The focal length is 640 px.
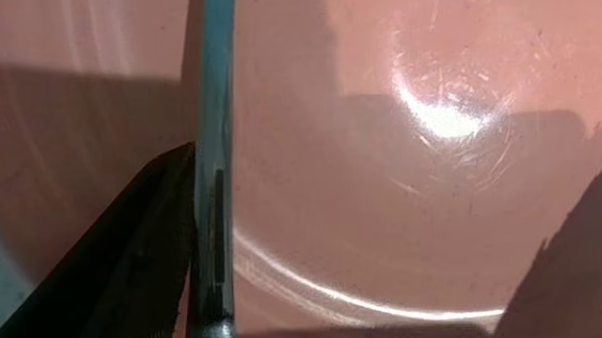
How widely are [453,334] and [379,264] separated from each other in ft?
0.07

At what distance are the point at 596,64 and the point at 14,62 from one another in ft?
0.38

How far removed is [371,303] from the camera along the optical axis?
5.06 inches

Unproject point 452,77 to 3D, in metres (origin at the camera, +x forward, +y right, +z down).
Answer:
(0.132, 0.032, -0.019)

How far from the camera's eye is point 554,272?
0.424 feet

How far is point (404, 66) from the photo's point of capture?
0.13 m

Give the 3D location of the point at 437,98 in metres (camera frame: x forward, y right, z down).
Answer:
(0.132, 0.029, -0.015)

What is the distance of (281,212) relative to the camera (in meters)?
0.13

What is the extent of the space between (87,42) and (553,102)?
0.09m

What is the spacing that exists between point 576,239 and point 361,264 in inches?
1.84

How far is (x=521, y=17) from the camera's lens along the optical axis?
133mm

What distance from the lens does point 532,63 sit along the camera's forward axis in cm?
13.2

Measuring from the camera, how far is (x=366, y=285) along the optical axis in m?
0.13

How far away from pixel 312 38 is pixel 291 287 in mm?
50

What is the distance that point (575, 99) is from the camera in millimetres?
132

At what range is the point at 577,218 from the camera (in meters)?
0.13

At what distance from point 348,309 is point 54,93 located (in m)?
0.07

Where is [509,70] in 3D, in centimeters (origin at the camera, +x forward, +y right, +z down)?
(13.2, 4.4, -2.1)
